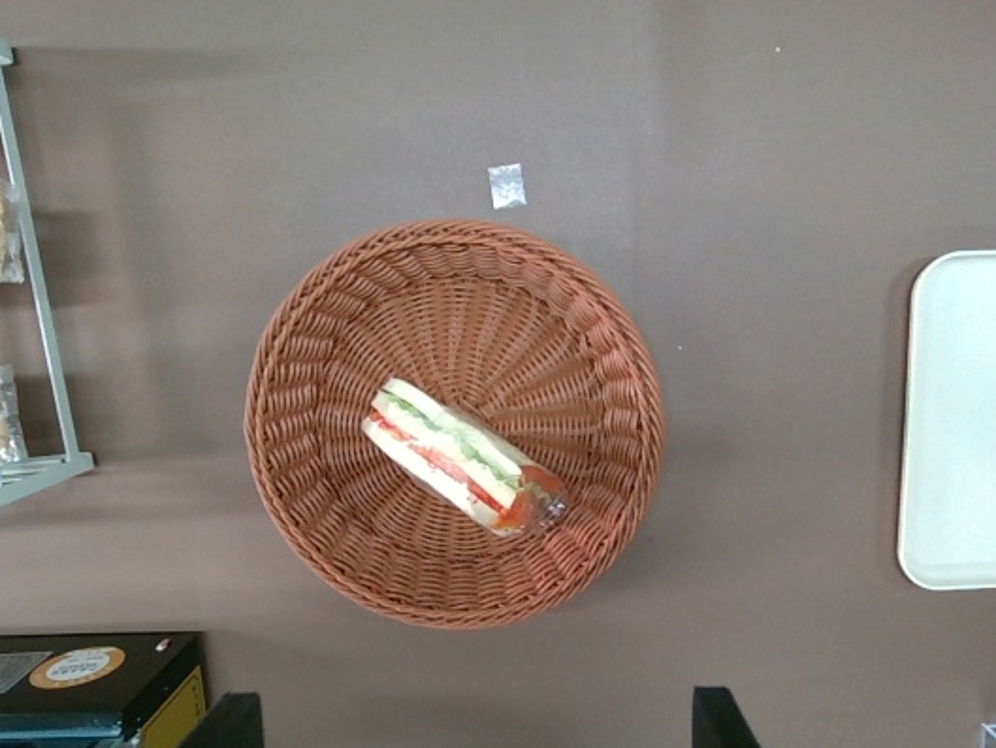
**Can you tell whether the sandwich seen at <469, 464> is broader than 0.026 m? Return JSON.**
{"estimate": true}

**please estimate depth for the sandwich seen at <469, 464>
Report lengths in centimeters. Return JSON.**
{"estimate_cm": 46.7}

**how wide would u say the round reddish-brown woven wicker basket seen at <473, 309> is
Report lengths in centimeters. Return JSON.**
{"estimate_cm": 29.2}

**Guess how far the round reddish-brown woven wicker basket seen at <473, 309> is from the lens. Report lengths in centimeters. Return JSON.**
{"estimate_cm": 54.1}

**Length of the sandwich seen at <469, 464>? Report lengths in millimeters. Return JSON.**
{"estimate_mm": 150}

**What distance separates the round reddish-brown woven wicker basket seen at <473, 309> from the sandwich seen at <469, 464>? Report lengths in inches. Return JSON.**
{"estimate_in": 5.3}

